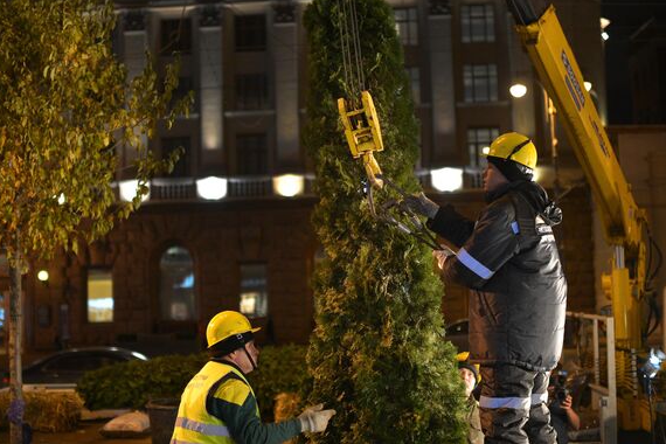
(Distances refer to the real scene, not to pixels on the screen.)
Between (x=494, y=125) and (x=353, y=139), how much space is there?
116ft

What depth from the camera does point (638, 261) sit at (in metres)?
14.3

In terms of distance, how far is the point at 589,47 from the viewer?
1583 inches

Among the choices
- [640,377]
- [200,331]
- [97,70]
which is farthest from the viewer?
[200,331]

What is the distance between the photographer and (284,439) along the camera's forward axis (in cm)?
528

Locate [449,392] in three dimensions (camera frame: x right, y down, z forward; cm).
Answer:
(79, 115, 640)

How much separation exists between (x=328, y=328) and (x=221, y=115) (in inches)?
1408

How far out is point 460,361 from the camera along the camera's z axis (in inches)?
299

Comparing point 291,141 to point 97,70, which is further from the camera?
point 291,141

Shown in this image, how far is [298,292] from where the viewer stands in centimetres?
4024

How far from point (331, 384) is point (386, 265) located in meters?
0.91

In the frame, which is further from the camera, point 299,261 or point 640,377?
point 299,261

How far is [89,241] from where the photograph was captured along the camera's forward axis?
8840 millimetres

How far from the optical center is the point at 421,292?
6.42 m

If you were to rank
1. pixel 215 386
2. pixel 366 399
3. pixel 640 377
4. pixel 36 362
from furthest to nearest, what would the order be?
pixel 36 362
pixel 640 377
pixel 366 399
pixel 215 386

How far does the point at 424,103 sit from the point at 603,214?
27.8 metres

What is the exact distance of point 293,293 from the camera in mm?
40305

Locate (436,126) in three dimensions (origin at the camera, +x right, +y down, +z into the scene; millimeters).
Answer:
(4446, -4092, 40900)

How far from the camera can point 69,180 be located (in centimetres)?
881

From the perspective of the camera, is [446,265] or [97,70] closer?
[446,265]

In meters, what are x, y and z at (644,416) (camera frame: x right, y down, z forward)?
(4.03, 2.52, 12.24)

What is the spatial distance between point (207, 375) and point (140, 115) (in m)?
4.83

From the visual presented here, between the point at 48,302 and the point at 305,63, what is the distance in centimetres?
1521
